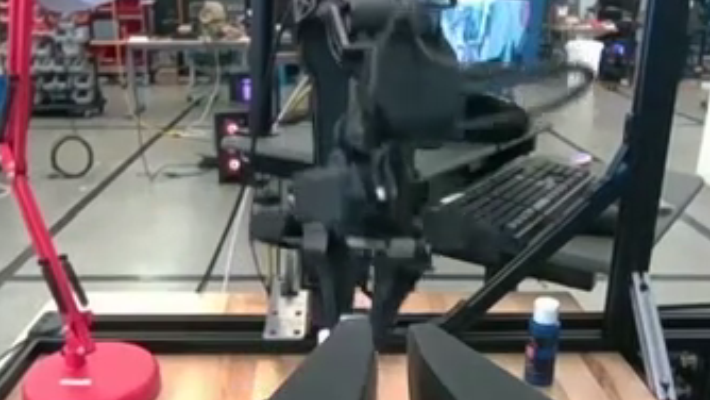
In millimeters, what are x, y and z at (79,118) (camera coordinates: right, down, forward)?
(-1725, -510, 4255)

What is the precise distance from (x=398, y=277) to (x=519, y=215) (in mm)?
560

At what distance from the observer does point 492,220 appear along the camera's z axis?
0.975 meters

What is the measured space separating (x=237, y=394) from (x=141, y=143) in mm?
3435

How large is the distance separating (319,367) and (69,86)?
4511mm

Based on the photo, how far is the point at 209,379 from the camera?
2.086ft

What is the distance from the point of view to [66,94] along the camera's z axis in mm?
4198

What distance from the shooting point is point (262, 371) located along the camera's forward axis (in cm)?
64.9

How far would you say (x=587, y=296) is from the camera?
855 millimetres

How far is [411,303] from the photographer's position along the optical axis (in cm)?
76.9

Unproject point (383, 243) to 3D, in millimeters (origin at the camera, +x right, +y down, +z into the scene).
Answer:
(19, 30, 464)

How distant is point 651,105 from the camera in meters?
0.674

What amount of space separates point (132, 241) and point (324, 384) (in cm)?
281.0

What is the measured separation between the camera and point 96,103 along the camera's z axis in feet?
14.056

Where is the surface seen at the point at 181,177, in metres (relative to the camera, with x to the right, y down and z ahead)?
(-0.859, -0.108, 3.380)

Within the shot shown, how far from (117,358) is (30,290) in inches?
77.90

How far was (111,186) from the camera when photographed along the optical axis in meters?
3.266

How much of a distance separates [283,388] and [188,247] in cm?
270.1
